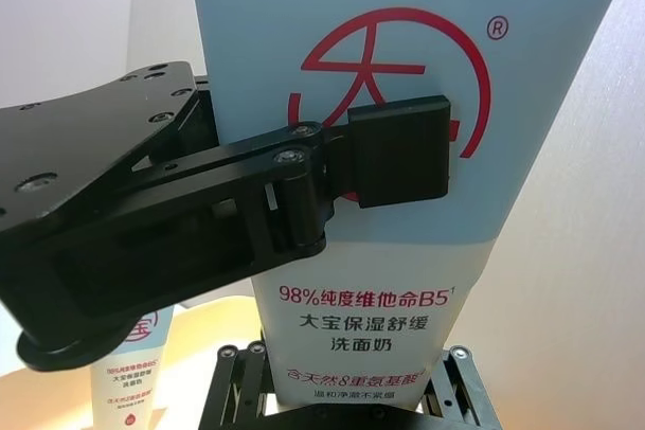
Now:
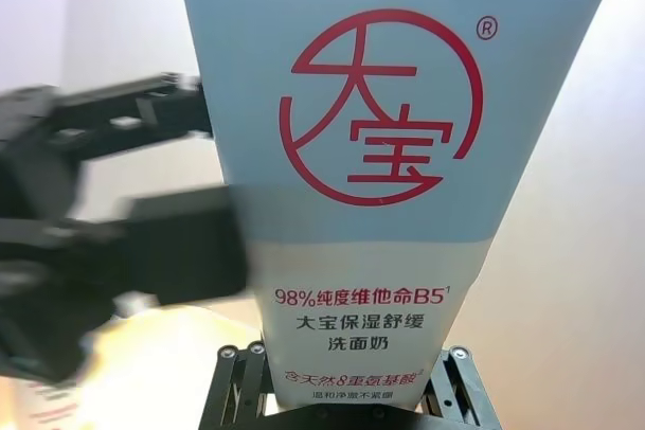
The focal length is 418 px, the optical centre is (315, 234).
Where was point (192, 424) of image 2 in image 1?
hidden
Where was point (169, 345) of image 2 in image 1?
[229, 336]
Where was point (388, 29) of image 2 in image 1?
moved
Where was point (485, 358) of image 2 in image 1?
[569, 361]
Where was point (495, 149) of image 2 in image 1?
moved
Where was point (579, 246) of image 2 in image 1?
out of view
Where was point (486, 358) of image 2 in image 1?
[570, 361]
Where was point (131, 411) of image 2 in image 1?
[196, 400]
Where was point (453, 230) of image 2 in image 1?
moved
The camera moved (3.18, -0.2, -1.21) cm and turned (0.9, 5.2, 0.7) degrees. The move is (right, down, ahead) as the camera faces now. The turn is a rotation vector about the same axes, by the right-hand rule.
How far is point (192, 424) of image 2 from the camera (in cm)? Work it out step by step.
Match in image 1: hidden, so can't triangulate
Depth by eye ≈ 46.6 cm
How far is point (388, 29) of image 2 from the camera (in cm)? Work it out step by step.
Match in image 1: it moved, so can't triangulate
Depth by eye ≈ 7.0 cm
